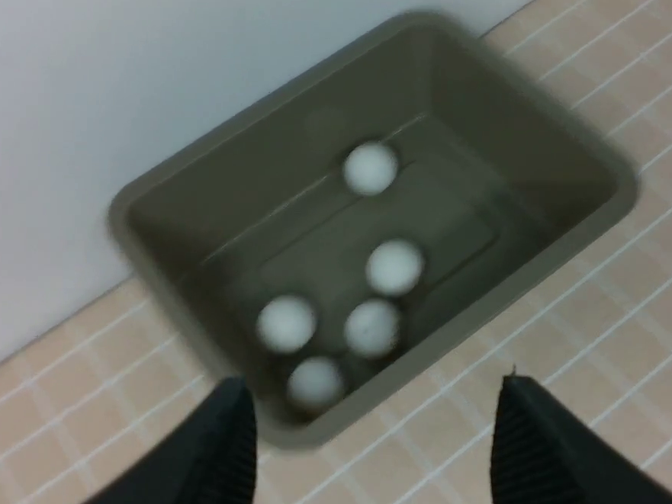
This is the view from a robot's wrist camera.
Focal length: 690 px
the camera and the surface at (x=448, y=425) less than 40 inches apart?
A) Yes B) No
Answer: A
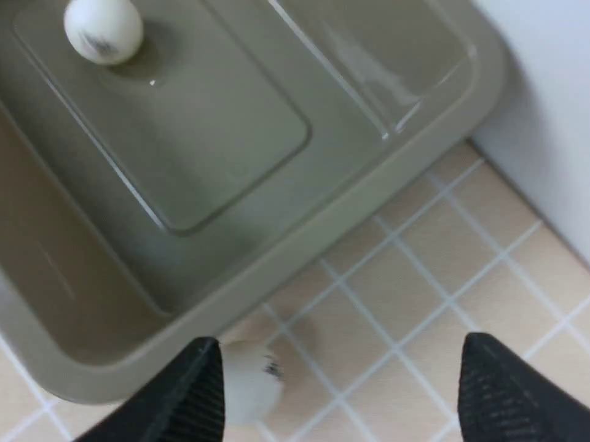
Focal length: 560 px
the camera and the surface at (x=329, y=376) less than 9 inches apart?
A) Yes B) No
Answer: B
